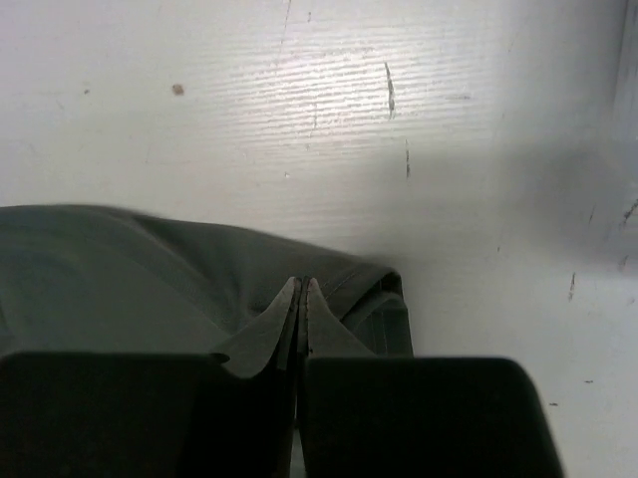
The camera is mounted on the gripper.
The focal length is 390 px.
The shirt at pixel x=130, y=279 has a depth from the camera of 24.2 centimetres.
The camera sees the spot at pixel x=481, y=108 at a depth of 18.4 centimetres.
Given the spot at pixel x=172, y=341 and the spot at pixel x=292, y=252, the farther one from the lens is the spot at pixel x=172, y=341.
